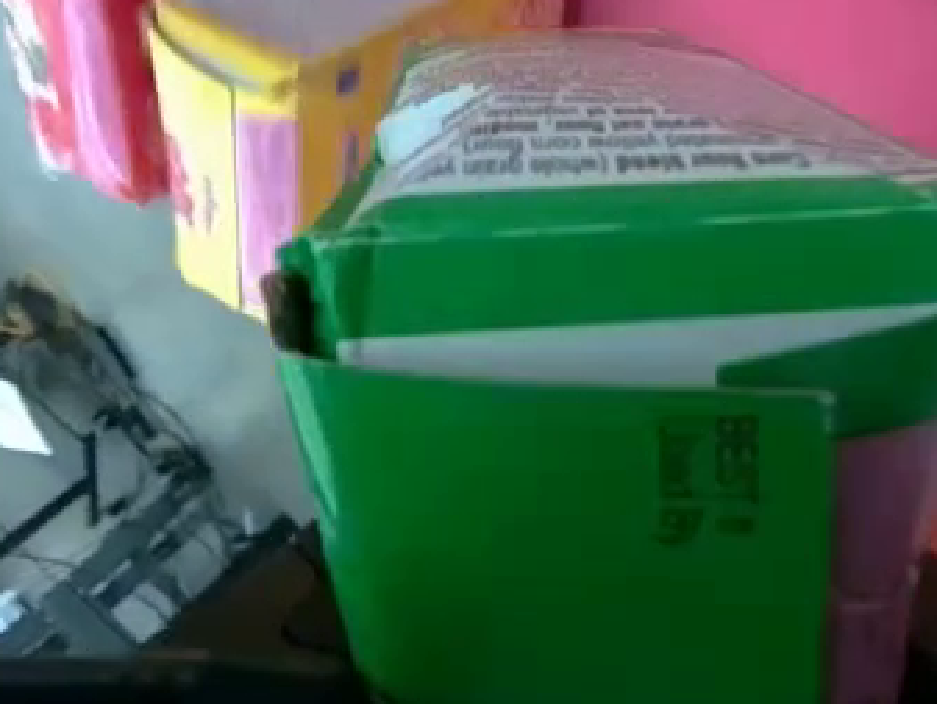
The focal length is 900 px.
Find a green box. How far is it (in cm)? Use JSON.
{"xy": [646, 443], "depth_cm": 5.1}
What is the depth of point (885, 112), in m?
0.234
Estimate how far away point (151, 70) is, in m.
0.199
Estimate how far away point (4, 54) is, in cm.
206.3
